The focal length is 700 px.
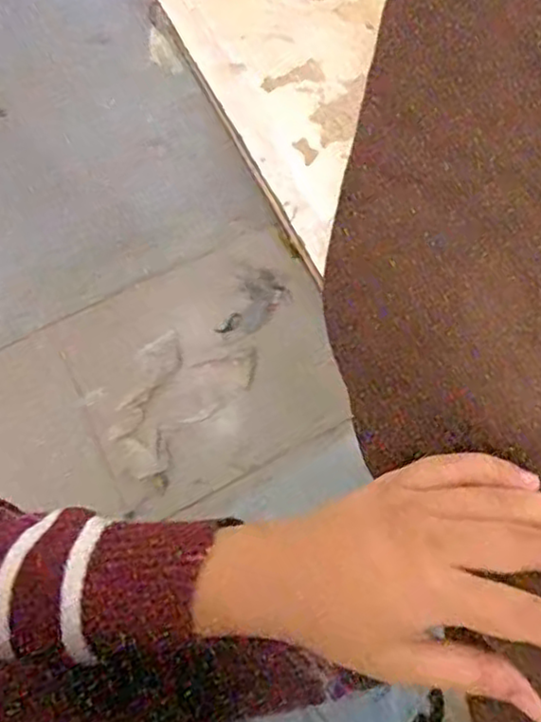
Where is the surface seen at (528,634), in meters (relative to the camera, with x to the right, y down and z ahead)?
(0.093, 0.097, 0.253)

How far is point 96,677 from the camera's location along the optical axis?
34.2 cm

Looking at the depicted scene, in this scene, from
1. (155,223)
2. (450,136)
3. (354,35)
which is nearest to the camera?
(450,136)

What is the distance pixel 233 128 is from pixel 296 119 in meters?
0.04

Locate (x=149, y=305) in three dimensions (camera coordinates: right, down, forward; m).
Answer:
(-0.196, -0.093, 1.160)

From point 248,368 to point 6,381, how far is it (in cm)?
37.6

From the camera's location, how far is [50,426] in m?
1.12

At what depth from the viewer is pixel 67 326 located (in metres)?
1.17

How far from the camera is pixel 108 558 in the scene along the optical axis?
33.9cm

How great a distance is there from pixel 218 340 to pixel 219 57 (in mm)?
763

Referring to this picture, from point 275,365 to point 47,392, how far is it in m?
0.35

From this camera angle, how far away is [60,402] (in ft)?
3.71

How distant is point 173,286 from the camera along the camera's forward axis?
1.16 meters

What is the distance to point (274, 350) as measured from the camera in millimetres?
1135

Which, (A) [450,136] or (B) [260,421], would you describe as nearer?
(A) [450,136]

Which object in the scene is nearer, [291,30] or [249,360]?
[291,30]

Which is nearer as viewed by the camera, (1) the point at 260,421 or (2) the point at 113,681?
(2) the point at 113,681

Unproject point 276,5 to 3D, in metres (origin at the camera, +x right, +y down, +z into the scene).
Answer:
(0.003, -0.217, 0.406)

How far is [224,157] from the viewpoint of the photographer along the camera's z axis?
40.57 inches

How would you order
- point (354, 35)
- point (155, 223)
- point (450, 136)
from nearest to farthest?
point (450, 136)
point (354, 35)
point (155, 223)

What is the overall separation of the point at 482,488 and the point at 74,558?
0.596 feet

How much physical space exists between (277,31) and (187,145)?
62.4cm

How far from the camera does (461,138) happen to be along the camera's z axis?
1.111 feet
